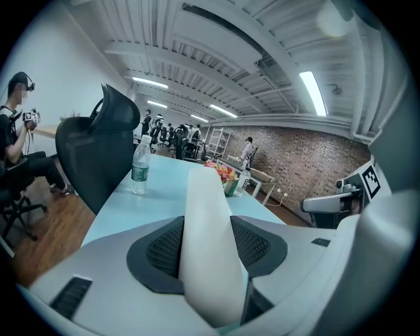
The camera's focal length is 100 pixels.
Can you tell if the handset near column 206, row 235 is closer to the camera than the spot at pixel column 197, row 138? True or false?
True

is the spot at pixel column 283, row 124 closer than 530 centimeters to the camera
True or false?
True

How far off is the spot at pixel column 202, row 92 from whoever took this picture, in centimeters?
~360.3 centimeters

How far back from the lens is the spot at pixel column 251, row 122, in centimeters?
~386.3 centimeters

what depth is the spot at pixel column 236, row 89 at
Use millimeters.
~2485 millimeters

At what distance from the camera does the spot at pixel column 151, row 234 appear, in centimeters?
~6.2 centimeters

